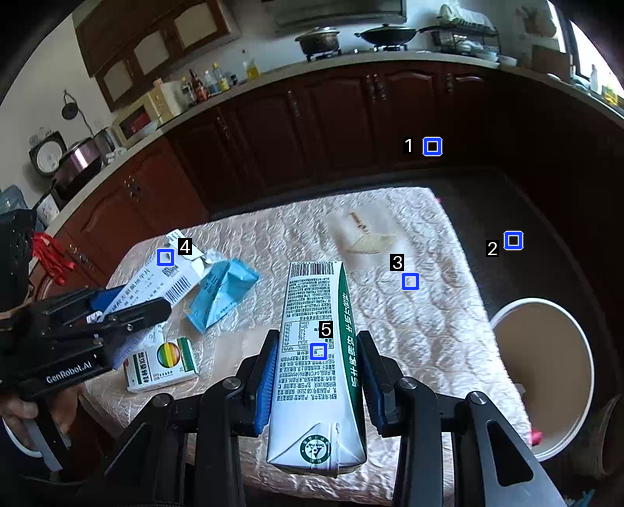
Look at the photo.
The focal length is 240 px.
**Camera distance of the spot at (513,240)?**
34 inches

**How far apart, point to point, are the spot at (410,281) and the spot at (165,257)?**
10 inches

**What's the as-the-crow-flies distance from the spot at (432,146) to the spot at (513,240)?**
28 inches

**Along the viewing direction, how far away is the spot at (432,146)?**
45 inches

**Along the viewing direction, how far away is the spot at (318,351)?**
4 inches

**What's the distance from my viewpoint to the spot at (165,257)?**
7 inches

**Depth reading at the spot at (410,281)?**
11 inches

